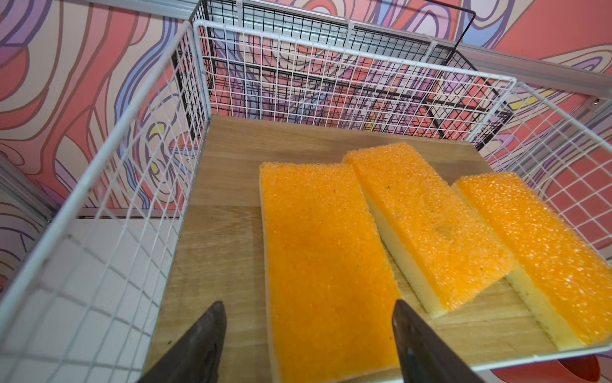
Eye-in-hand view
Query: How far is the spot at pixel (x=404, y=207) from where the picture was taken?
[1] 15.0 cm
[2] 10.3 cm
[3] 4.8 cm
[4] 7.0 cm
Result: 1
Query: The spot at pixel (x=427, y=54) and the spot at pixel (x=362, y=260): which one is nearer to the camera?
[1] the spot at pixel (x=427, y=54)
[2] the spot at pixel (x=362, y=260)
Result: 2
Query: What's the camera's distance to the spot at pixel (x=539, y=249)?
[1] 62.2 cm
[2] 30.7 cm
[3] 15.2 cm
Result: 3
Query: For the spot at pixel (x=296, y=372) and the spot at pixel (x=527, y=43), whose distance to the camera is larger?
[1] the spot at pixel (x=527, y=43)
[2] the spot at pixel (x=296, y=372)
Result: 1
Query: Is the gap between the camera and the spot at pixel (x=297, y=54) smaller than 76 cm?
[1] Yes
[2] No
Result: 1
Query: How far is the spot at pixel (x=427, y=54) to the spot at pixel (x=297, y=54)?
[1] 13.2 cm
[2] 20.2 cm
[3] 8.7 cm
Result: 2
Query: how far between the spot at pixel (x=296, y=372) and the spot at pixel (x=404, y=207)
[1] 5.4 cm
[2] 2.7 cm
[3] 10.9 cm
[4] 21.9 cm
Result: 3
Query: Can you estimate how far the spot at pixel (x=527, y=43) is from the spot at pixel (x=362, y=260)?
[1] 53.0 cm
[2] 100.0 cm
Result: 1
